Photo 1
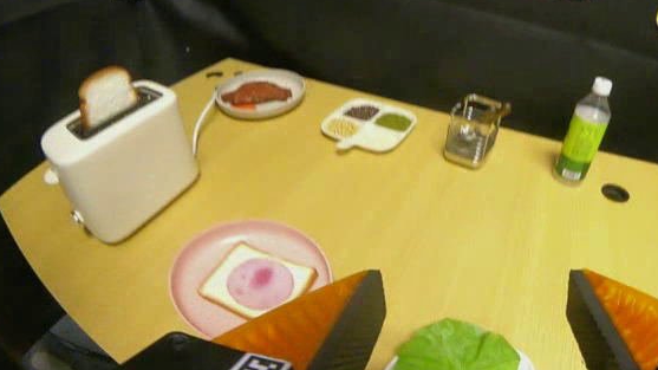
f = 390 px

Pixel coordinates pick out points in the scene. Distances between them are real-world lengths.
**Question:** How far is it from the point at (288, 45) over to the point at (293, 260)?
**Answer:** about 707 millimeters

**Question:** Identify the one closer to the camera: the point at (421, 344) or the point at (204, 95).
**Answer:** the point at (421, 344)

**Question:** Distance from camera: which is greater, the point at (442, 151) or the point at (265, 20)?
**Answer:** the point at (265, 20)

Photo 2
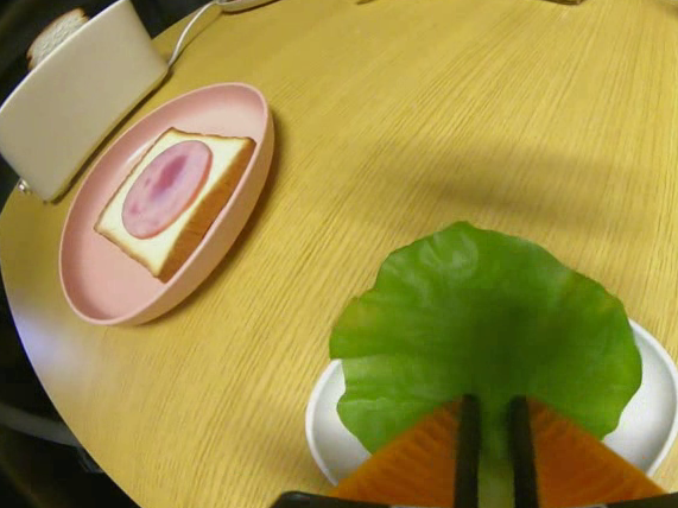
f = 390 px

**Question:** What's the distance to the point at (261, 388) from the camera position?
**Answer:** about 192 millimeters

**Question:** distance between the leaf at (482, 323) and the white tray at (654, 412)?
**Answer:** about 86 millimeters

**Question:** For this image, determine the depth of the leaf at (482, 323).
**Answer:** about 140 millimeters

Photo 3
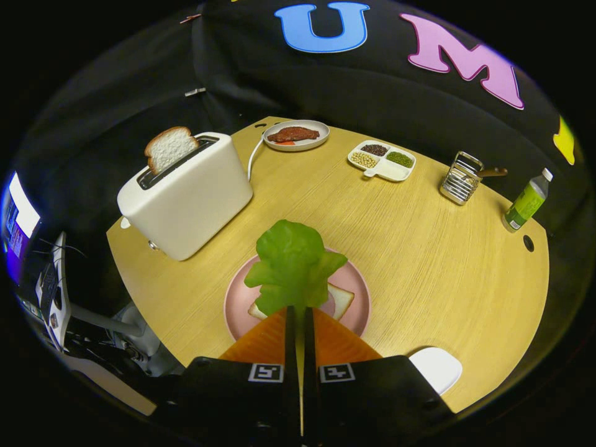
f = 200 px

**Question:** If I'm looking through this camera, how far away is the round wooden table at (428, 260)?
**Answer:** about 292 millimeters

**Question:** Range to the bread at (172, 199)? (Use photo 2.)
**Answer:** about 233 millimeters

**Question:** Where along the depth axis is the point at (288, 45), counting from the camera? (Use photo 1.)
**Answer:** about 963 millimeters

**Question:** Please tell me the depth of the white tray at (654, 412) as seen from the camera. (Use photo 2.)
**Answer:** about 105 millimeters

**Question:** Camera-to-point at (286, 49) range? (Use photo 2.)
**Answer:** about 372 millimeters

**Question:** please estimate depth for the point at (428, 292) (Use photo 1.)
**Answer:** about 442 millimeters

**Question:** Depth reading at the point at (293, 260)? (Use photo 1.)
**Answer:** about 477 millimeters

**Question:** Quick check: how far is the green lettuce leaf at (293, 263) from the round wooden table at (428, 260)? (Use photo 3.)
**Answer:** about 264 millimeters

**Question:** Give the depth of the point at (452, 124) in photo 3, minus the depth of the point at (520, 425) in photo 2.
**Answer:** 286 millimeters

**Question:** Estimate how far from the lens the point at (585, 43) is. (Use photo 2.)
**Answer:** about 244 millimeters

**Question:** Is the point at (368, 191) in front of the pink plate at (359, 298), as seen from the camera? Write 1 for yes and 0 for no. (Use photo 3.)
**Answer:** 0

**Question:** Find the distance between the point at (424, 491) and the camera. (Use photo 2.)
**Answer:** about 80 millimeters

